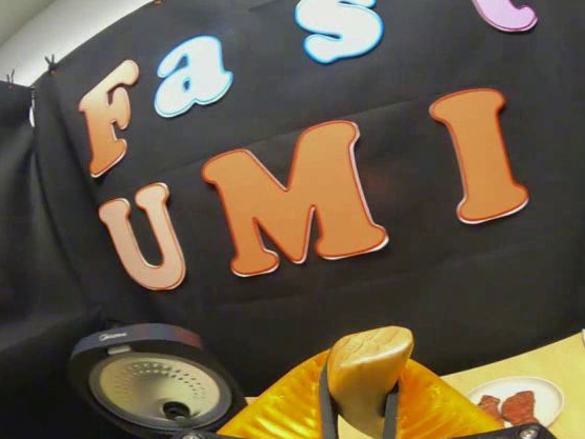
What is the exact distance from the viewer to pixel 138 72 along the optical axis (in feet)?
2.64

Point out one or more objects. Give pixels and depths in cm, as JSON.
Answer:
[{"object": "small plate", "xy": [549, 400], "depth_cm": 38.1}, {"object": "wooden spoon", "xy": [368, 367], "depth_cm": 9.9}]

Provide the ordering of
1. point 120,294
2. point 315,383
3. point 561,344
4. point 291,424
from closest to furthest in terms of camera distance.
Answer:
point 291,424 < point 315,383 < point 561,344 < point 120,294

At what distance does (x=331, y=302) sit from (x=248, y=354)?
0.30 meters

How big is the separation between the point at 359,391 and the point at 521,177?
66.7cm

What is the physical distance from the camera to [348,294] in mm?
714

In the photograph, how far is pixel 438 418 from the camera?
0.262ft

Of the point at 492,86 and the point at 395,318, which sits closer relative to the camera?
the point at 492,86

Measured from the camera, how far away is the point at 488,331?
0.63 meters

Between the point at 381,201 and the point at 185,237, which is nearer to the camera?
the point at 381,201

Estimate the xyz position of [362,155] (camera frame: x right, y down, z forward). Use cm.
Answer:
(14.0, -14.8, 65.8)

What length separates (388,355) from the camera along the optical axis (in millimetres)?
100

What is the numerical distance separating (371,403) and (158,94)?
908mm

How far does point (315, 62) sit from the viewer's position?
66.0cm

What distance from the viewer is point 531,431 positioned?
0.05m

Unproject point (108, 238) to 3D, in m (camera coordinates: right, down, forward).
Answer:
(-0.599, 0.077, 0.969)

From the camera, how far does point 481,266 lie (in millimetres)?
621

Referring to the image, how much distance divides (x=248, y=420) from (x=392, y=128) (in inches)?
25.61
